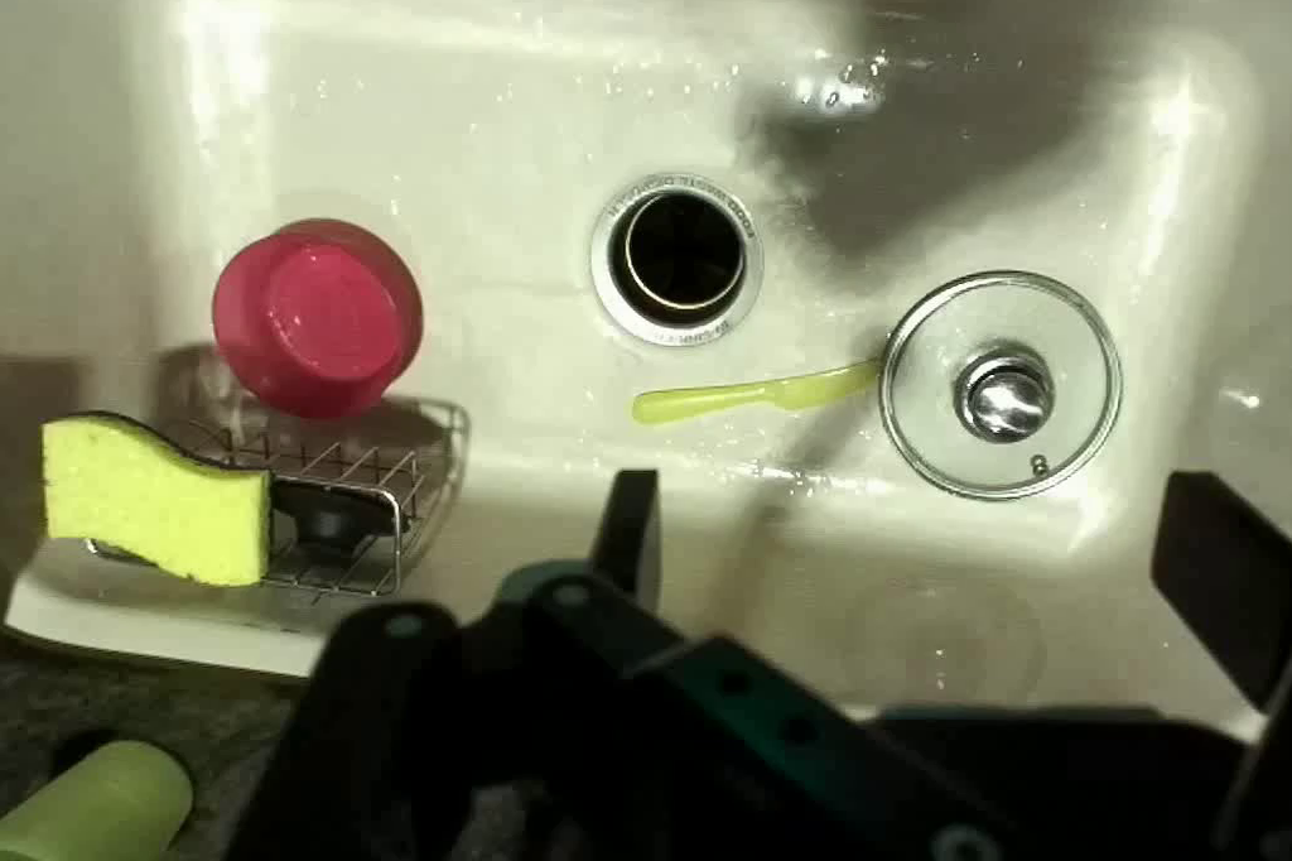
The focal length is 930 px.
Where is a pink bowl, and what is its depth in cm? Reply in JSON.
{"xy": [317, 301], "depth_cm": 60.5}
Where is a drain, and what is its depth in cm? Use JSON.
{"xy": [676, 256], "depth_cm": 60.4}
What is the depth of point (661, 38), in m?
0.554
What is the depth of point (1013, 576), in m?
0.616
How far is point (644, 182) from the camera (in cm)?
58.6
